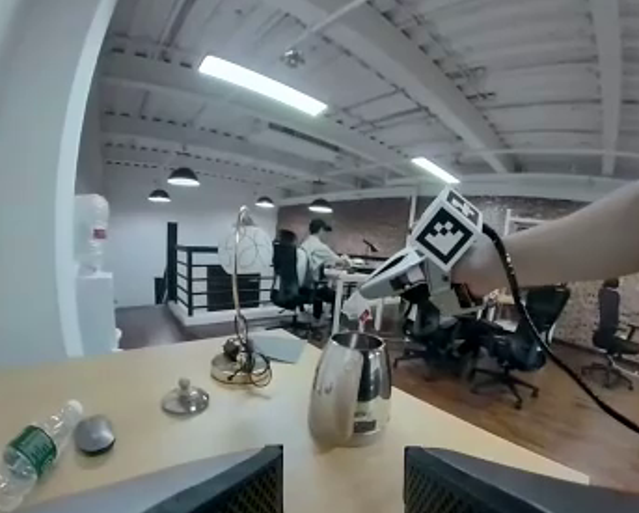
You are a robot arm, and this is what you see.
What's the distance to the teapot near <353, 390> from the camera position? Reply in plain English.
Looking through the camera, the teapot near <353, 390> is about 39.7 cm away.
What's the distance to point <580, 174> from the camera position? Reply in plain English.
Looking through the camera, point <580, 174> is about 347.7 cm away.
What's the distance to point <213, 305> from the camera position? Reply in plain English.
Looking through the camera, point <213, 305> is about 367.9 cm away.
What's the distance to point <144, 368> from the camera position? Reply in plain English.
Looking through the camera, point <144, 368> is about 61.0 cm away.
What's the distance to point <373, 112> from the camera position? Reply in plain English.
Looking through the camera, point <373, 112> is about 376.3 cm away.
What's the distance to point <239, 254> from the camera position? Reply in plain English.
Looking through the camera, point <239, 254> is about 62.8 cm away.
